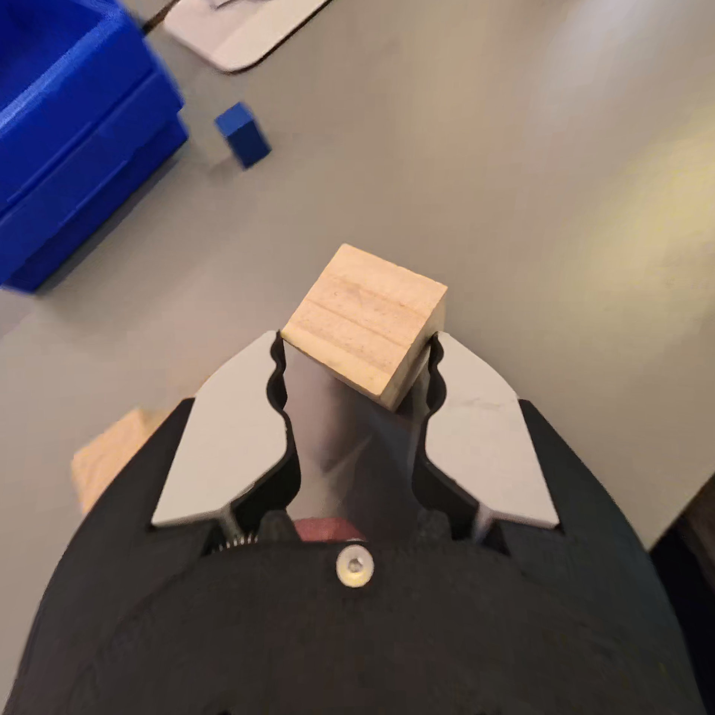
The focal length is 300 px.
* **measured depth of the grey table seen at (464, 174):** 18.9 centimeters
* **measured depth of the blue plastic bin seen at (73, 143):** 19.7 centimeters
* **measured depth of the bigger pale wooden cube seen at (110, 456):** 14.0 centimeters
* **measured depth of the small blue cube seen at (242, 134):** 21.3 centimeters
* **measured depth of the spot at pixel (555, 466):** 6.9 centimeters
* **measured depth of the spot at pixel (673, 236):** 15.1 centimeters
